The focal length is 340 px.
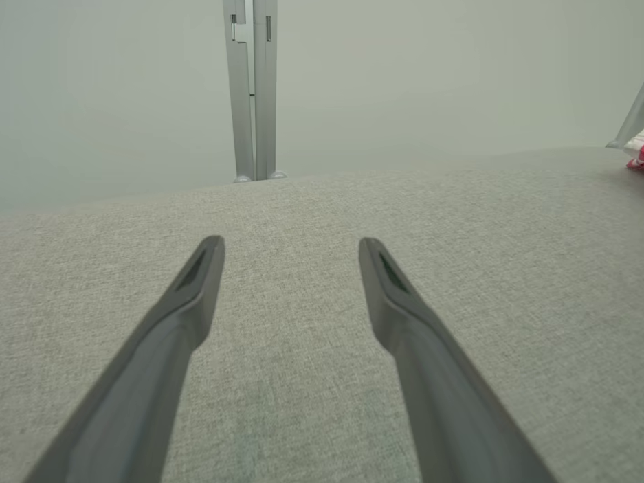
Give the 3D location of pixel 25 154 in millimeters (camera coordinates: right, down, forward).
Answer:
(-471, -138, 463)

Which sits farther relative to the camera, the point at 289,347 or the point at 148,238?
the point at 148,238

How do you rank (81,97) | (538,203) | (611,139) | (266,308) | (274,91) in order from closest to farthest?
(266,308) → (538,203) → (81,97) → (274,91) → (611,139)

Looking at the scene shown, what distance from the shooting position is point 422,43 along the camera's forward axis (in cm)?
60.8

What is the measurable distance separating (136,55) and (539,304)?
22.13 inches

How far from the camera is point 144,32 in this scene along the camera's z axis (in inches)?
17.37

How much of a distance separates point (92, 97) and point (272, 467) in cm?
56.1

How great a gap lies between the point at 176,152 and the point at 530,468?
60.7 centimetres

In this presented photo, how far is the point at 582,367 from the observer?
0.563 ft

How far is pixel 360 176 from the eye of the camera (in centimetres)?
35.1

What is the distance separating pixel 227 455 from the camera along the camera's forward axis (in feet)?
0.401

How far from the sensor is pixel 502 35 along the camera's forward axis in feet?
2.156

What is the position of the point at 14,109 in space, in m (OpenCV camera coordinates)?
(-0.455, -0.197, 0.426)

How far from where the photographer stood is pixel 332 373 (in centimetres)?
15.5

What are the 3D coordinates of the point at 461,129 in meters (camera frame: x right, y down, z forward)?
(0.297, -0.241, 0.751)

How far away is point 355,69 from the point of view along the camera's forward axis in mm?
590

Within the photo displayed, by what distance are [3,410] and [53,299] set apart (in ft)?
0.215

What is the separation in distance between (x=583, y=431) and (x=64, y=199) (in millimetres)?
684

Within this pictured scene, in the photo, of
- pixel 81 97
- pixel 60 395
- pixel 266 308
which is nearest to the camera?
pixel 60 395

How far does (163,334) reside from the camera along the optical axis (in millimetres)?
67

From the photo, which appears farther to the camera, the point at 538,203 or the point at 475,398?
the point at 538,203

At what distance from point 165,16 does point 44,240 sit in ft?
1.297

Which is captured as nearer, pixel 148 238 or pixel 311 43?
pixel 148 238
